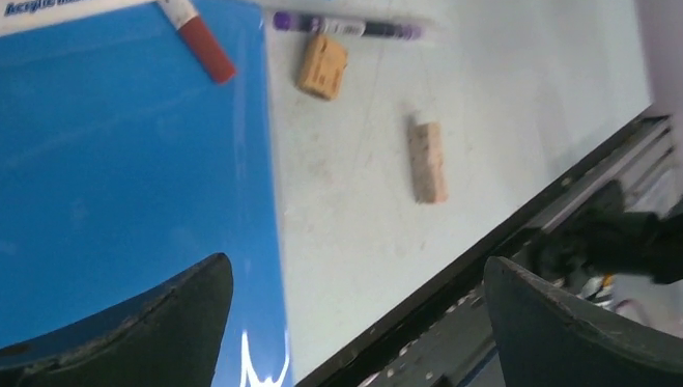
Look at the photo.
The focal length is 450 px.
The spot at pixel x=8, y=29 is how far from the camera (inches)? 6.5
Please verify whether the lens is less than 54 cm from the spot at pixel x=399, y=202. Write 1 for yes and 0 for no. 1
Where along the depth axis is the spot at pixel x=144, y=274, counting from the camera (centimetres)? 19.8
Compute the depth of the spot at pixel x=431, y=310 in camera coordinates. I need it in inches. 12.5
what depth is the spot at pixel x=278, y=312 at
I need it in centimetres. 22.8
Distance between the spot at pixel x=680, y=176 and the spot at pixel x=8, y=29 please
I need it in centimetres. 77.9
